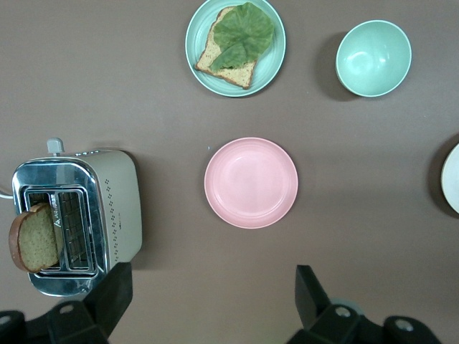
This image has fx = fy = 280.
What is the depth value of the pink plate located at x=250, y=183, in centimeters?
Roughly 61.5 cm
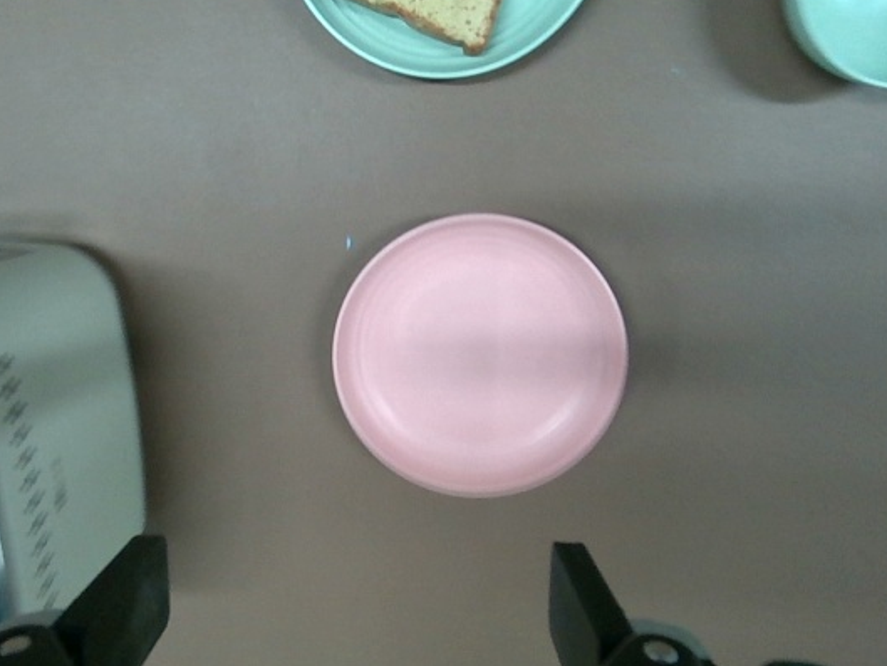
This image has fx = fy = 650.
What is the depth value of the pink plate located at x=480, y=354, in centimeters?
Roughly 46.6 cm
